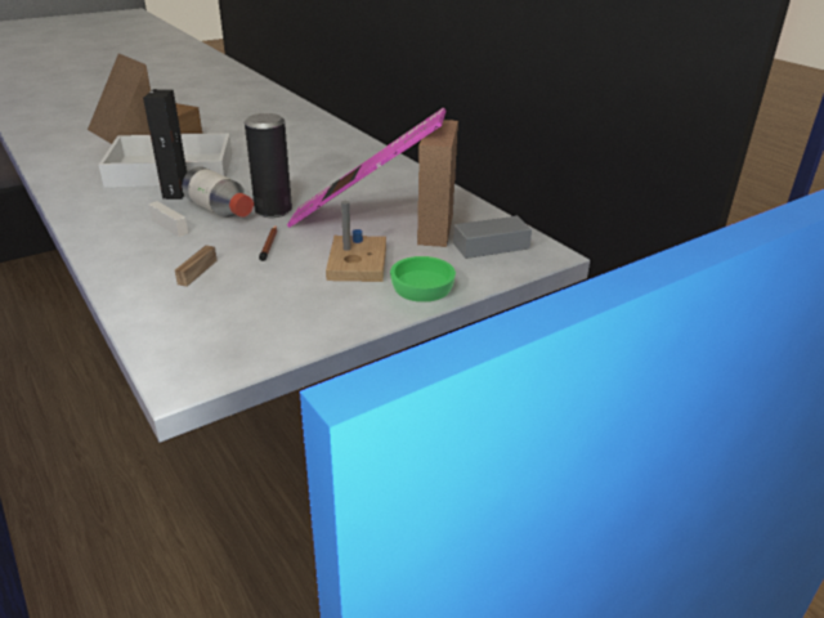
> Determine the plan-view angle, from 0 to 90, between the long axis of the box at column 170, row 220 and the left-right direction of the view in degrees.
44 degrees.
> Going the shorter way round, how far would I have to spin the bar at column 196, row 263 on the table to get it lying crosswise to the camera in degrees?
72 degrees.
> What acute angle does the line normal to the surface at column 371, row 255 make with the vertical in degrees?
0 degrees.
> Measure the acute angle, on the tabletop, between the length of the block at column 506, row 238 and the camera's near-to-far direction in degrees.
71 degrees.
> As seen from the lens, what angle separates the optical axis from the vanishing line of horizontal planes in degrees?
33 degrees.
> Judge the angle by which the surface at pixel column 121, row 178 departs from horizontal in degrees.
90 degrees.
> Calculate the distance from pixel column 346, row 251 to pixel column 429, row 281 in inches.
4.5 inches.
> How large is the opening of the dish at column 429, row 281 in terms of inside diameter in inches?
2.6 inches.
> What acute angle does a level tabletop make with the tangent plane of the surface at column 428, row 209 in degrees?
90 degrees.
